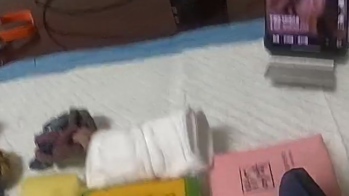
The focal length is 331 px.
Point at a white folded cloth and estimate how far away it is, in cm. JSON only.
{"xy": [147, 154], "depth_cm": 18.5}
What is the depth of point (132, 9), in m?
0.443
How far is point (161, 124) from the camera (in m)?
0.190
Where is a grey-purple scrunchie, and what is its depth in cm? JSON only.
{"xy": [63, 132], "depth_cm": 23.7}
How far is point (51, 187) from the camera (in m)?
0.198
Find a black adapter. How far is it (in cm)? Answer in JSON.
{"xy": [195, 4], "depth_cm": 34.7}
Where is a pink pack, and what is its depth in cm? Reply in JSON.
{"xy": [269, 186], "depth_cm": 15.9}
